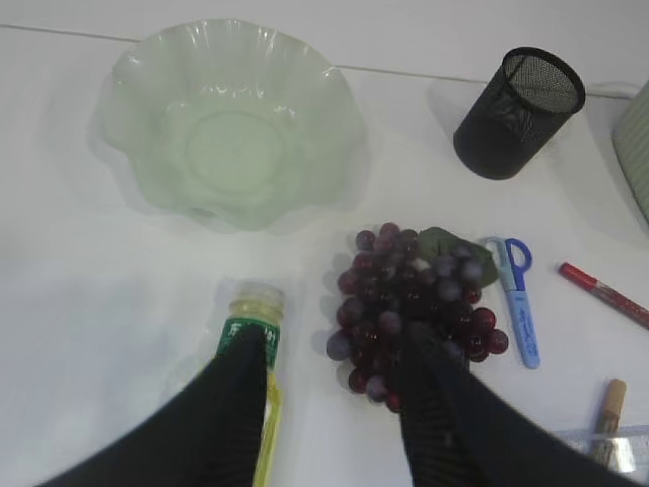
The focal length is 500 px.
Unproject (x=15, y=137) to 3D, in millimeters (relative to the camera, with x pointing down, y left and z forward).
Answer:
(-74, 255, 416)

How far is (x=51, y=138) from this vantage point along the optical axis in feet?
1.388

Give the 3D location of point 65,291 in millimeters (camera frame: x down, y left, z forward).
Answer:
(47, 190, 368)

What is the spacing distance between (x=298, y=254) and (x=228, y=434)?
347 mm

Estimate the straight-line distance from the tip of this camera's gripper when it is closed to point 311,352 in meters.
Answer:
0.276

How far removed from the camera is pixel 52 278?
370mm

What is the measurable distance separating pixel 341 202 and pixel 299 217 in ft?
0.143

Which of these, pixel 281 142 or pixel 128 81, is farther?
pixel 281 142

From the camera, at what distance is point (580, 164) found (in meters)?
0.557

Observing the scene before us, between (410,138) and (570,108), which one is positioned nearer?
(570,108)

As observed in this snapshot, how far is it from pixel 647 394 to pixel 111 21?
0.608 m

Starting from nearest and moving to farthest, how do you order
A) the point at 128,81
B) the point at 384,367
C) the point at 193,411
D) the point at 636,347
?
the point at 193,411 < the point at 384,367 < the point at 128,81 < the point at 636,347

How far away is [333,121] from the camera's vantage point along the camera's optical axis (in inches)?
17.99

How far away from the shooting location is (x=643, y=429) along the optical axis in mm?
423

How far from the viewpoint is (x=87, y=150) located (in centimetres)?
42.6

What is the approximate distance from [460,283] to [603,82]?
0.415 m

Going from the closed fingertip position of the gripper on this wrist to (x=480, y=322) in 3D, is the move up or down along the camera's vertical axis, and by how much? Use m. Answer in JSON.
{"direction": "down", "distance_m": 0.038}

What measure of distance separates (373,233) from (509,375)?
0.535 ft

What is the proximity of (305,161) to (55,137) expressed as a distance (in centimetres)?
21.4

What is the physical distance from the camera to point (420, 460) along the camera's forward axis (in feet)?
0.336

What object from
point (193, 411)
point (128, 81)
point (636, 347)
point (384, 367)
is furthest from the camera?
point (636, 347)

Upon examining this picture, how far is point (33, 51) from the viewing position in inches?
18.11

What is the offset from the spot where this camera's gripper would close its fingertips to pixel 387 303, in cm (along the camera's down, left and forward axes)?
(2.7, -4.6, 26.0)

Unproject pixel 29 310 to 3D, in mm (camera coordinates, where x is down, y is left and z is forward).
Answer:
(59, 208, 356)

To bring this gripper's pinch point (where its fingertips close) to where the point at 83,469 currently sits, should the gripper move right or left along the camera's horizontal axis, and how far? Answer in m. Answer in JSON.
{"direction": "left", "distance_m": 0.033}

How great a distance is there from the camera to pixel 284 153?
46.8 centimetres

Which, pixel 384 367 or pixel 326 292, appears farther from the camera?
pixel 326 292
